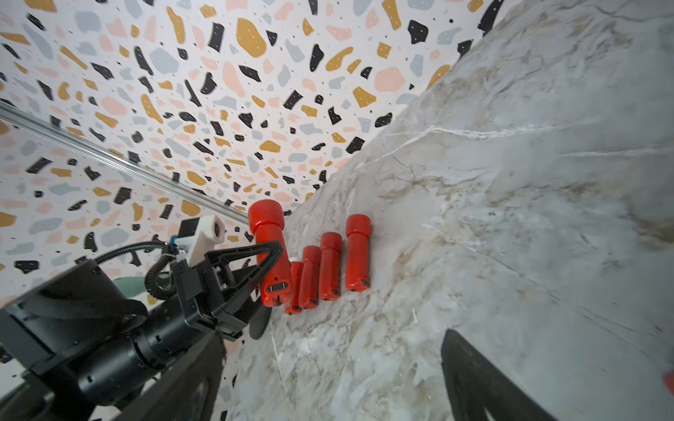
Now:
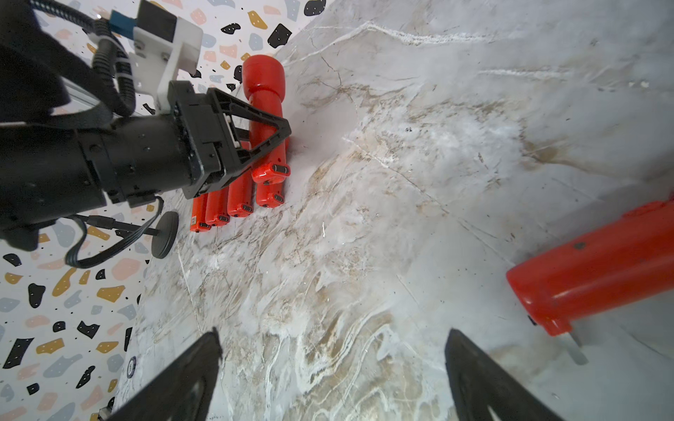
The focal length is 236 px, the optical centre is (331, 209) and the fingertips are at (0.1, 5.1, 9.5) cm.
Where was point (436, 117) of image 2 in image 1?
[520, 200]
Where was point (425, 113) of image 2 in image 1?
[507, 197]
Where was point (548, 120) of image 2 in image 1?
[660, 196]
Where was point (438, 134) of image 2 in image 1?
[526, 216]
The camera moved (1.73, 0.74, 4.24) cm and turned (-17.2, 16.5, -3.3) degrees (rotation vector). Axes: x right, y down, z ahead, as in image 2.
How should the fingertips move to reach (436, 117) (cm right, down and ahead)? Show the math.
In image 1: (520, 200)
Lens distortion: small, but non-square pixels can throw off triangulation
Depth ≈ 24.0 cm
Right of the camera ≈ 10.6 cm
Down from the camera ≈ -8.7 cm
From the fingertips = (right, down, depth) - fingertips = (10.6, -8.7, 24.0) - (0.1, 5.1, 9.5) = (10.5, -13.8, 14.5) cm
Would closing now pinch that exact spot? no
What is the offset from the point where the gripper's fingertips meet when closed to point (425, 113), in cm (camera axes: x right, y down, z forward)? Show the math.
In image 1: (507, 197)
Lens distortion: small, but non-square pixels can throw off triangulation
Depth ≈ 24.9 cm
Right of the camera ≈ 9.9 cm
Down from the camera ≈ -9.4 cm
From the fingertips = (right, down, depth) - fingertips = (9.9, -9.4, 24.9) - (0.1, 5.1, 9.5) = (9.8, -14.5, 15.4) cm
Would closing now pinch that exact spot? no
